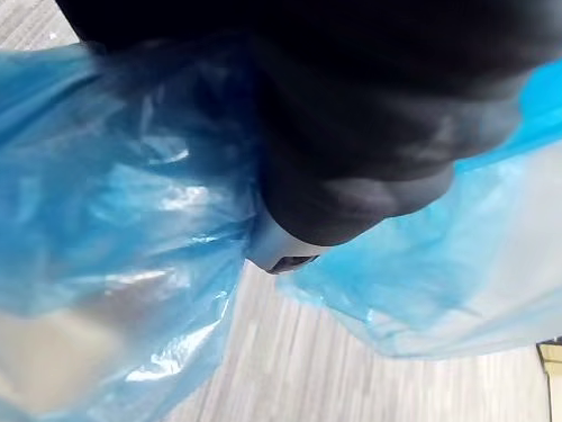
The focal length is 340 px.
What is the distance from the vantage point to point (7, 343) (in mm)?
104

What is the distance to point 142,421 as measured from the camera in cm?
17.9

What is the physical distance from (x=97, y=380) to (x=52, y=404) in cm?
1.7

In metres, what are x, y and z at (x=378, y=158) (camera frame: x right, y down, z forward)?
(0.018, -0.010, 0.061)

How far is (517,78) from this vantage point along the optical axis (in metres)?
0.049

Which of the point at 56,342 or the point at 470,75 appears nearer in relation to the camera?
the point at 470,75

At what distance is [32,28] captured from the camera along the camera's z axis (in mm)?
571

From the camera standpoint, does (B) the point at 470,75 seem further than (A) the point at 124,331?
No

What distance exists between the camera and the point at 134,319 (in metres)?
0.109

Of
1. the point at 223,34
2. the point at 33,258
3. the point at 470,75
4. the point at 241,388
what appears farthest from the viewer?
the point at 241,388

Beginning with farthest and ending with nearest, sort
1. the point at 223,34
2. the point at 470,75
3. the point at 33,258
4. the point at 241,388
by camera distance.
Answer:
the point at 241,388 → the point at 33,258 → the point at 223,34 → the point at 470,75

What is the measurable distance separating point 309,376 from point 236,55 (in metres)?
1.159

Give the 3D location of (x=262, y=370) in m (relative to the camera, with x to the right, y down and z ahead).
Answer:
(-0.051, 0.431, 0.925)

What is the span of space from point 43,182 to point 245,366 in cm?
88.7

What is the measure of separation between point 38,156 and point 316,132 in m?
0.076

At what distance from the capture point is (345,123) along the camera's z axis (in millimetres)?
58

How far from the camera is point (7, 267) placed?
97 millimetres

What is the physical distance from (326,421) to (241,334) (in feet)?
1.705

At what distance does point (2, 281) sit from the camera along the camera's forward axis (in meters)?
0.099

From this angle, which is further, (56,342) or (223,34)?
(56,342)

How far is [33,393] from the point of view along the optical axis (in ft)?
0.368

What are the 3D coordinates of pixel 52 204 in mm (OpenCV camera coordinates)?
(-63, -2, 93)

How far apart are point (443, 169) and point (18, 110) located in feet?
0.339
